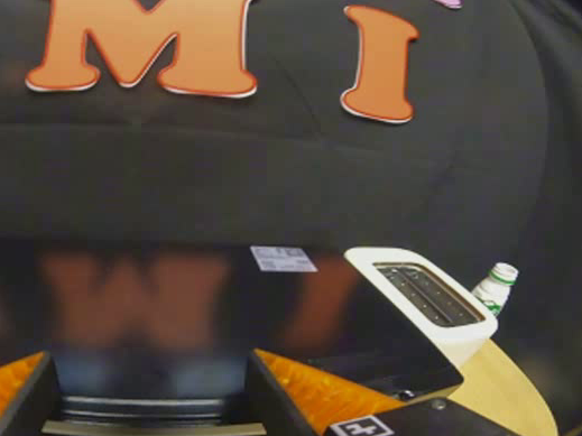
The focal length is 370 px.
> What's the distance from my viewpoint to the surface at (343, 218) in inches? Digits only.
26.8
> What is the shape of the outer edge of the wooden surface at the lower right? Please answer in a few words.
Curved and rounded
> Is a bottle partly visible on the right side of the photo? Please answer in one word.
Yes
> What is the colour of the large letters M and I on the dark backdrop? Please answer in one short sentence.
The large letters are orange.
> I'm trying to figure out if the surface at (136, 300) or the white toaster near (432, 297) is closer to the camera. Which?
surface at (136, 300)
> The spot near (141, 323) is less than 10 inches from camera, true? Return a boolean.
true
